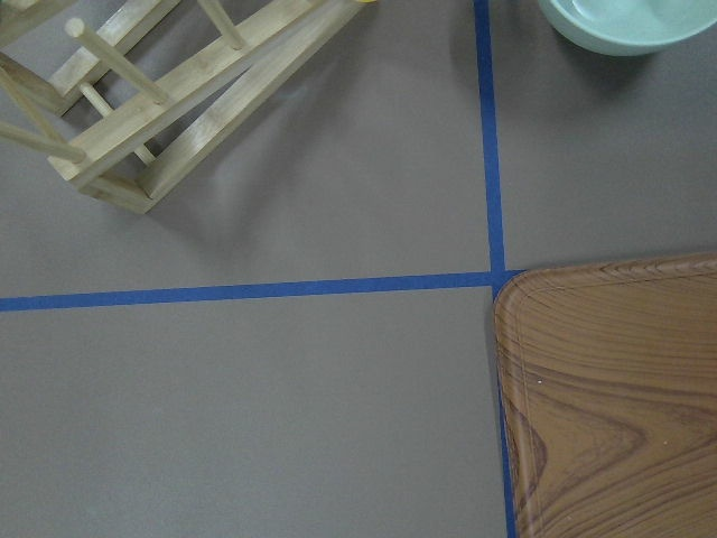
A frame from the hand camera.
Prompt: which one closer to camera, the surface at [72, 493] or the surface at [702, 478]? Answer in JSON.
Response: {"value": "surface at [702, 478]"}

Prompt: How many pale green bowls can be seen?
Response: One bowl.

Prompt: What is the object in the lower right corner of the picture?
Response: It is a brown tray with a wood-grain surface.

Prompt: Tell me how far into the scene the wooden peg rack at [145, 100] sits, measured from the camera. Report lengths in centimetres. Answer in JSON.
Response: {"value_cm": 30.3}

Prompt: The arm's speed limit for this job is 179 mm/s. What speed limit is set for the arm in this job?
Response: The arm's speed limit is 179 mm/s.

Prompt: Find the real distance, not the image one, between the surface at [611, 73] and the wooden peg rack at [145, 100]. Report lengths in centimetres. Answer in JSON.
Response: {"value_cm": 30.9}

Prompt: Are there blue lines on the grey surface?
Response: Yes, blue lines run across the grey surface.

